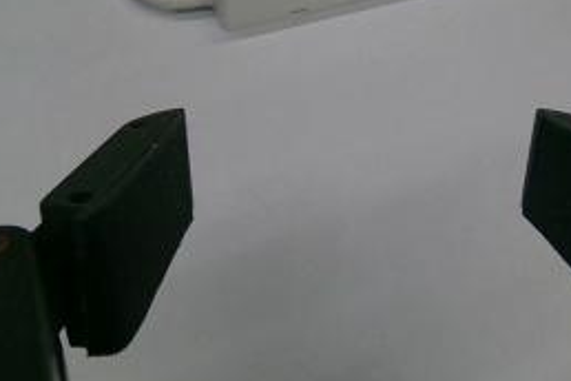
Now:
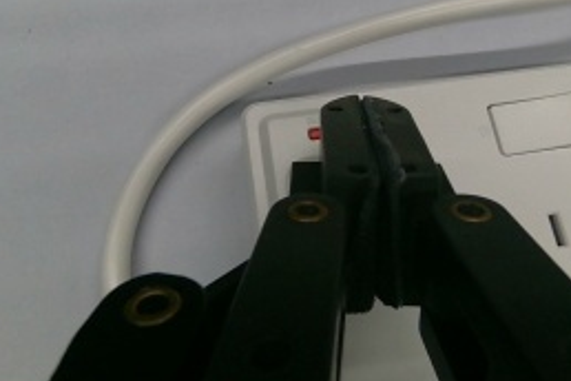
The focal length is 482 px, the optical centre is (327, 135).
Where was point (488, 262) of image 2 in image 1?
on the gripper
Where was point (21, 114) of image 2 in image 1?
out of view
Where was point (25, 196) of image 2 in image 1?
out of view
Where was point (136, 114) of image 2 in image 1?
out of view
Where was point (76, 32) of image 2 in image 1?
out of view
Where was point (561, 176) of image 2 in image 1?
out of view
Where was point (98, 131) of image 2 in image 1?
out of view
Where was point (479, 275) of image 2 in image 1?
on the gripper
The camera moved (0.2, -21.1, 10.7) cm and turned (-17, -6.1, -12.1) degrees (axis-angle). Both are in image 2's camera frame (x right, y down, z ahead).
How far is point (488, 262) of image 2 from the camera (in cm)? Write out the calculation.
Match in image 1: it moves with the camera, so can't triangulate
Depth by eye ≈ 6.4 cm
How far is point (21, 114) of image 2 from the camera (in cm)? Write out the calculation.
Match in image 1: out of view, so can't triangulate
Depth by eye ≈ 14.0 cm
